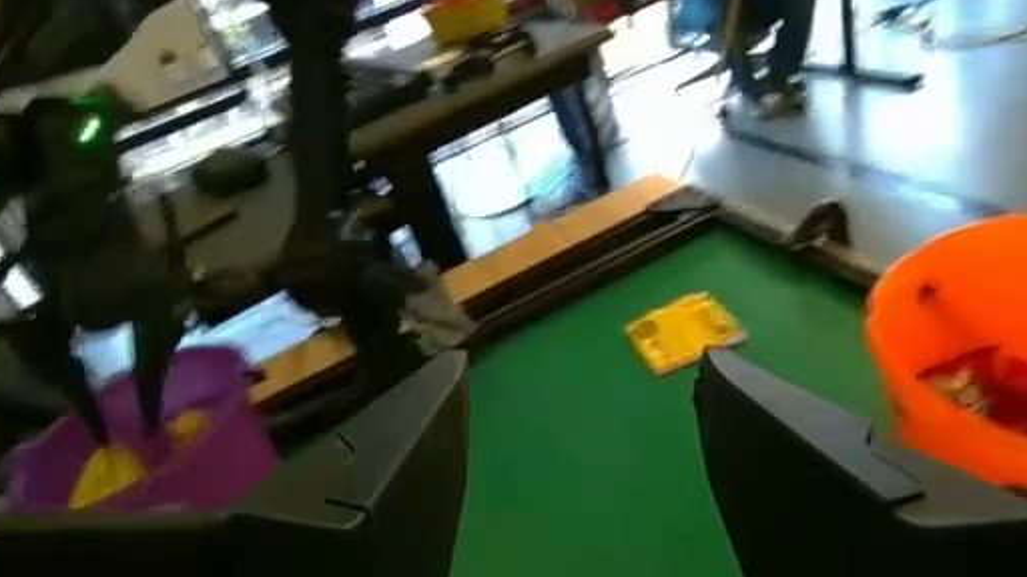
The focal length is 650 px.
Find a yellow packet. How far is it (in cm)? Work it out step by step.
Position in the image: (693, 325)
Edge pixels: (638, 351), (726, 313)
Size in pixels = √((726 − 638)² + (351 − 313)²) = 96 px
True size ≈ 8.4 cm
Depth = focal length × true size / size in pixels = 650 × 8.4 / 96 = 56.9 cm
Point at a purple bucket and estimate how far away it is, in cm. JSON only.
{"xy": [203, 475], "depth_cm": 41.3}
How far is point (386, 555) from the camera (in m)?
0.060
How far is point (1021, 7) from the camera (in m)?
3.232
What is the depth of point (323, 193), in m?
0.551
